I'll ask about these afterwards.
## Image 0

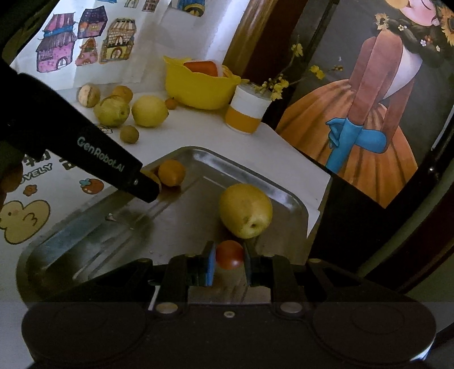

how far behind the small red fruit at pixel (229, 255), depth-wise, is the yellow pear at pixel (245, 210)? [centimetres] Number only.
5.2
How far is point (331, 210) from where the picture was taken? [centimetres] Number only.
84.5
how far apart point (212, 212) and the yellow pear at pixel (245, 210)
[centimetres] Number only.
6.0
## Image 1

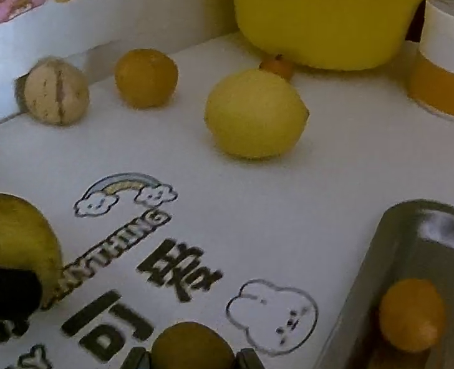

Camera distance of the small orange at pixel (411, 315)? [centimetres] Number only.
17.8
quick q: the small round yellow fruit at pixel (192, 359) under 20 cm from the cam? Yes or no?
yes
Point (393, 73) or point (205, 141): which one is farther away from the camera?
point (393, 73)
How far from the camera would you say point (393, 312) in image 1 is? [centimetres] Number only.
18.2
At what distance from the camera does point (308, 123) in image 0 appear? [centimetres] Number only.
71.9
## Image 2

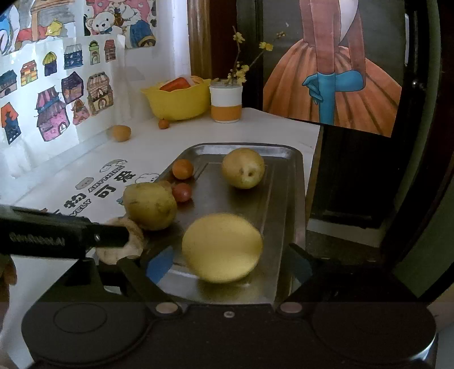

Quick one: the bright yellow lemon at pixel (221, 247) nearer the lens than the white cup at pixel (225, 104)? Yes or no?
yes
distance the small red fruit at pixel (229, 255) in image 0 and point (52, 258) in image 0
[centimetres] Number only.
14.2
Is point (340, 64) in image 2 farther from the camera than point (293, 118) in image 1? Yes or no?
yes
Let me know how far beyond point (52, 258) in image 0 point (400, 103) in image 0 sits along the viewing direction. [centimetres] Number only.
40.5
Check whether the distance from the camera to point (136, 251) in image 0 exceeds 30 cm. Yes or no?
no
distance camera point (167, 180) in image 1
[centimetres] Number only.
27.6
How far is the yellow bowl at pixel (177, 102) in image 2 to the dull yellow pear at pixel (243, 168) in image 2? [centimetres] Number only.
34.0
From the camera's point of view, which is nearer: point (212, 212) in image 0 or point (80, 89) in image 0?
point (212, 212) in image 0
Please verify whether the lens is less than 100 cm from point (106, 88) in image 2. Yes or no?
yes
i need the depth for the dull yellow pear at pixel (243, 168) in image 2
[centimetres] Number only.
24.3
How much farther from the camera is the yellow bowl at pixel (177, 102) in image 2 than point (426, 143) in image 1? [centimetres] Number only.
13.7
